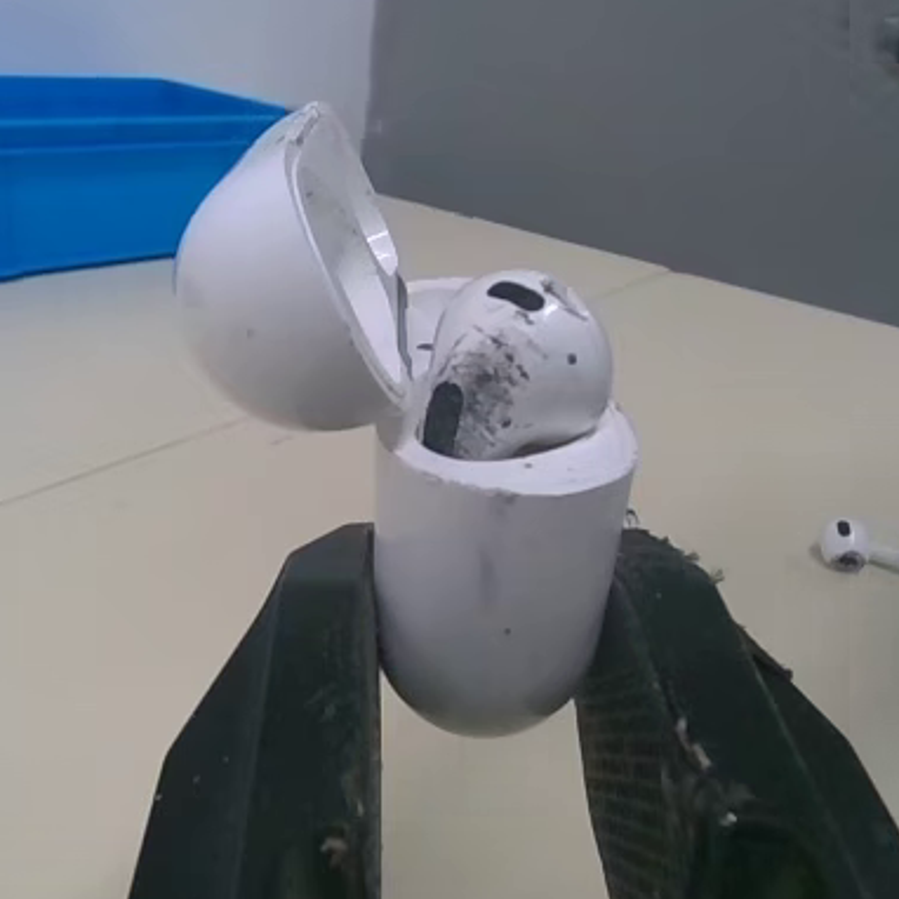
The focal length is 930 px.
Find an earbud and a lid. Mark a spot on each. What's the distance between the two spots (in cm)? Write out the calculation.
Earbud: at (521, 370), depth: about 6.7 cm
Lid: at (290, 290), depth: about 6.5 cm
Difference in the image plane: about 1.7 cm
Depth difference = 6.7 - 6.5 = 0.2 cm
Total distance = sqrt(difference in the image plane^2 + depth difference^2) = sqrt(1.7^2 + 0.2^2) = 1.7 cm
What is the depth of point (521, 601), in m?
0.07
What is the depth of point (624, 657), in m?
0.07
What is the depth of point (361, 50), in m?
0.84
